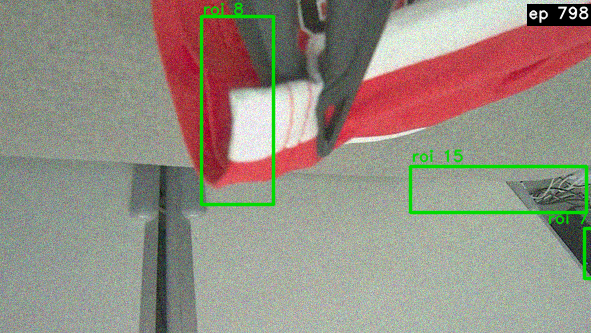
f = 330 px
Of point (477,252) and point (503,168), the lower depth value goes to point (503,168).
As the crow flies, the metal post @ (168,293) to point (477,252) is 0.657 m.
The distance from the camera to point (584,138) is 0.396 m.
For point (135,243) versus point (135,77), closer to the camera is point (135,77).
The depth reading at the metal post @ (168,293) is 0.443 m.
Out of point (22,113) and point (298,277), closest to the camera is point (22,113).
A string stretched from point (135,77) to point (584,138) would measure 0.513 m.
